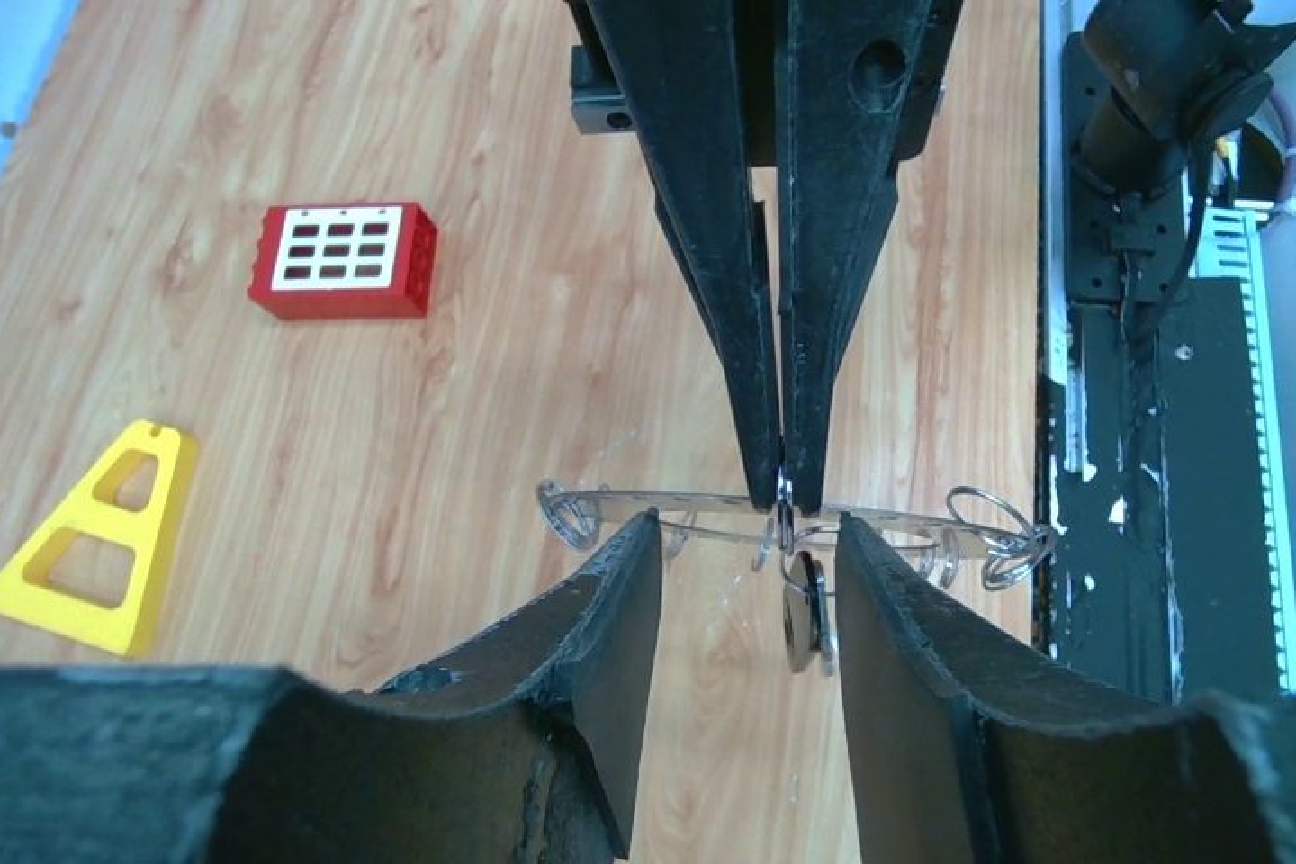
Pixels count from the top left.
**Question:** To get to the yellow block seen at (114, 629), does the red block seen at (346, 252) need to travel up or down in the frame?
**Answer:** down

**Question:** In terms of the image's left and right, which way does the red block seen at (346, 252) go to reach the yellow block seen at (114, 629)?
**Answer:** left

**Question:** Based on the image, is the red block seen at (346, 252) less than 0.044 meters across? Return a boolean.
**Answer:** false

